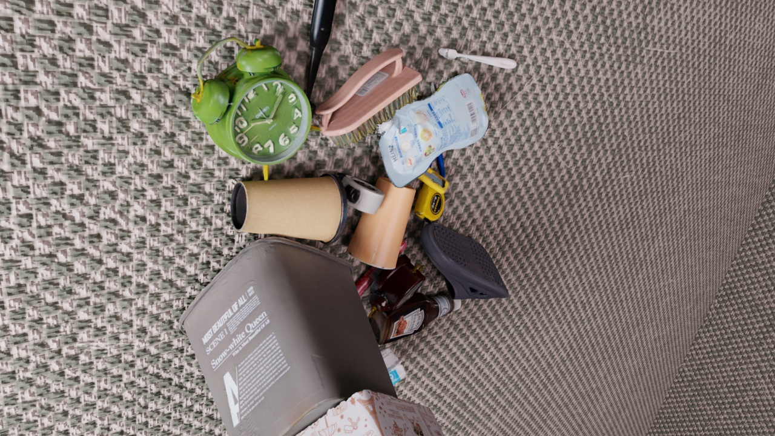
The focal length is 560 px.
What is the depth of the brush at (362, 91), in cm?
71.0
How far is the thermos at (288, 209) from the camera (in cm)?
70.2
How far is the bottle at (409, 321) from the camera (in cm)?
100.6
